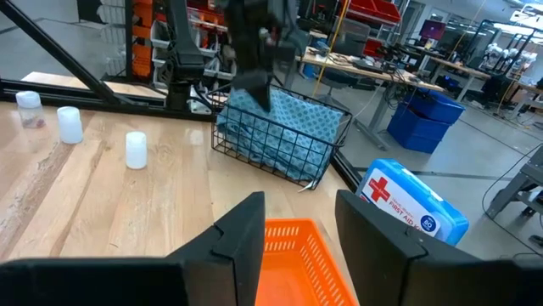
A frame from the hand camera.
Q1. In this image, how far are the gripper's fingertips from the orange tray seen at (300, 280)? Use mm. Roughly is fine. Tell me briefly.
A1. Something like 302 mm.

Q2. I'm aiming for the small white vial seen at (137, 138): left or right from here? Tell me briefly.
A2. Left!

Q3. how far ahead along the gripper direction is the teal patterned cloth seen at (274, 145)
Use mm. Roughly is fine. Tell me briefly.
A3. Close to 422 mm.

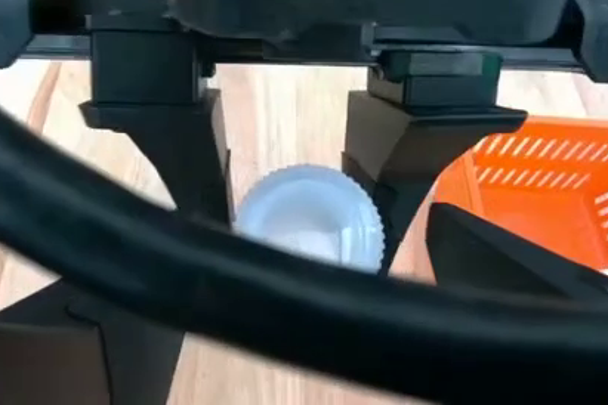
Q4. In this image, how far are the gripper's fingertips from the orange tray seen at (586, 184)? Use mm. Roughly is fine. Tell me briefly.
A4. Something like 223 mm.

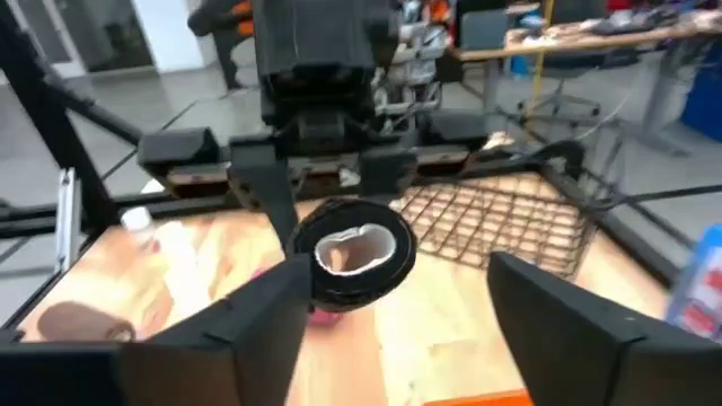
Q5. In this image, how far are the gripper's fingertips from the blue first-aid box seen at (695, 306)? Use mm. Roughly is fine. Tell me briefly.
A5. Something like 290 mm.

